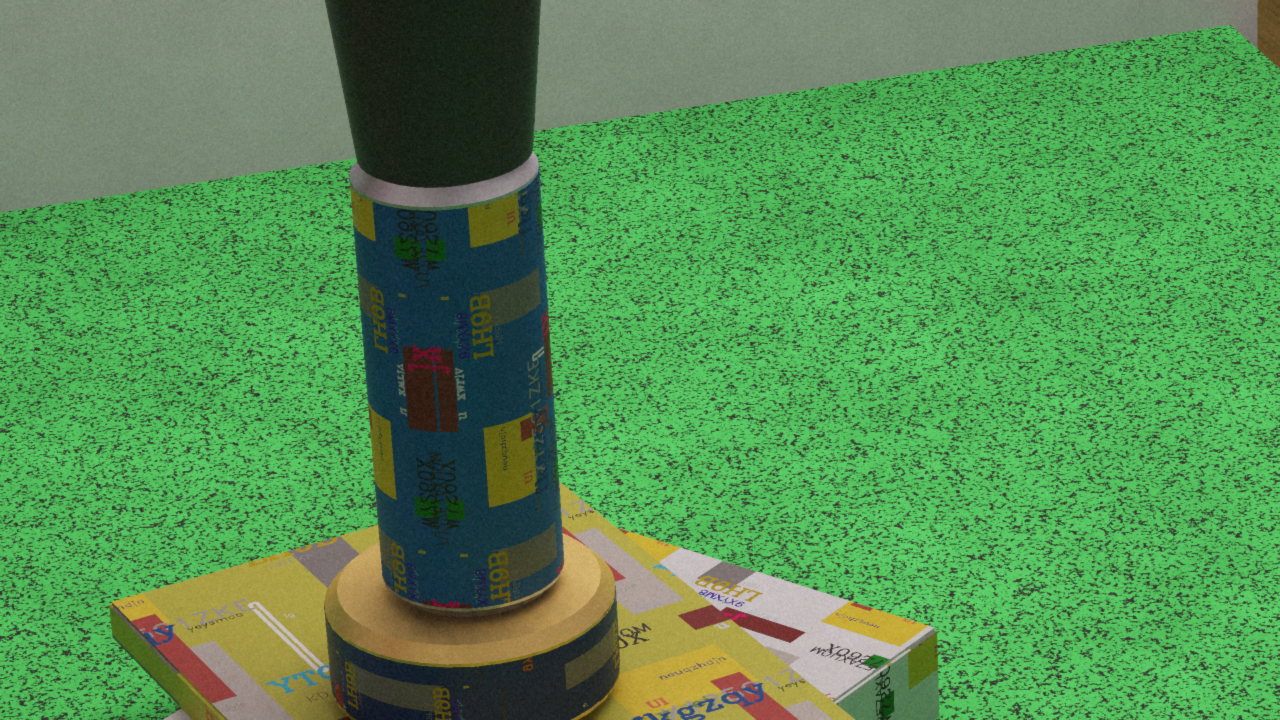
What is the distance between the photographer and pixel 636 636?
140.6 cm

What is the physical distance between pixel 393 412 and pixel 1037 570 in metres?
0.285

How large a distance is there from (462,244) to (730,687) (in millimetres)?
169

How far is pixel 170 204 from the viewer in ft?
6.000

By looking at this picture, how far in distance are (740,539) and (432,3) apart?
0.340m

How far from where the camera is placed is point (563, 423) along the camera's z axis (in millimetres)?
1637

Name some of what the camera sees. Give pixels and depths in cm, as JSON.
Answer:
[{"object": "can", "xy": [460, 390], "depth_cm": 131.3}]

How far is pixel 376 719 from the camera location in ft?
4.432

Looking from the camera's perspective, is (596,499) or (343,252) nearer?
(596,499)

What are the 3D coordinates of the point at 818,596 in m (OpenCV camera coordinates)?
(0.055, 0.073, 1.449)

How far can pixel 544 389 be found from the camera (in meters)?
1.331

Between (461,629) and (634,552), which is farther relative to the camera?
(634,552)

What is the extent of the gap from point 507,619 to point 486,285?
0.344 feet

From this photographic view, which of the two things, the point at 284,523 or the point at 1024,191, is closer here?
the point at 284,523

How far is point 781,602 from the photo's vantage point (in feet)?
4.745

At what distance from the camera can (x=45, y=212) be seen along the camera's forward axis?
182.8cm

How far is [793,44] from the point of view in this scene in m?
1.893

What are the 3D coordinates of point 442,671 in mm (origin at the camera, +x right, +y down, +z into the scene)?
(-56, 88, 1333)
